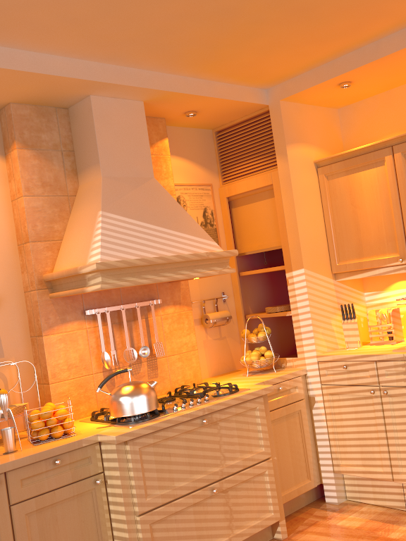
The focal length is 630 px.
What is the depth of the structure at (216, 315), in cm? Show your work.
Opposite edges: (222, 292), (222, 325)
True size ≈ 22.7 cm
Apparent size = 325 - 292 = 33 px
Depth = focal length · true size / apparent size = 630 · 22.7 / 33 = 433.4 cm
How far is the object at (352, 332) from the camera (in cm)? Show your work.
Opposite edges: (349, 319), (354, 348)
True size ≈ 19.4 cm
Apparent size = √((354 - 349)² + (348 - 319)²) = 29 px
Depth = focal length · true size / apparent size = 630 · 19.4 / 29 = 421.4 cm
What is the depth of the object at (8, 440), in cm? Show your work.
Opposite edges: (7, 427), (11, 452)
True size ≈ 11.8 cm
Apparent size = √((11 - 7)² + (452 - 427)²) = 25 px
Depth = focal length · true size / apparent size = 630 · 11.8 / 25 = 297.4 cm
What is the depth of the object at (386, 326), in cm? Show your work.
Opposite edges: (388, 309), (388, 344)
True size ≈ 22.6 cm
Apparent size = 344 - 309 = 35 px
Depth = focal length · true size / apparent size = 630 · 22.6 / 35 = 406.8 cm
